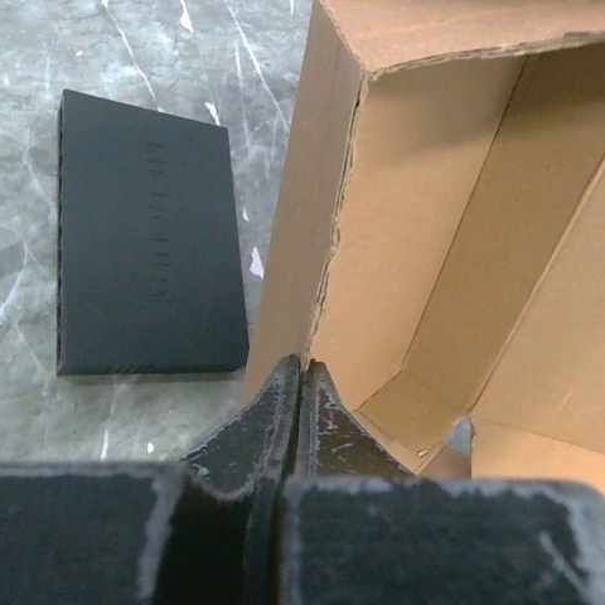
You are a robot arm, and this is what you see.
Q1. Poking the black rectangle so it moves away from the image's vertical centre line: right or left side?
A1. right

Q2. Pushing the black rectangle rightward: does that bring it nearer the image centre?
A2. yes

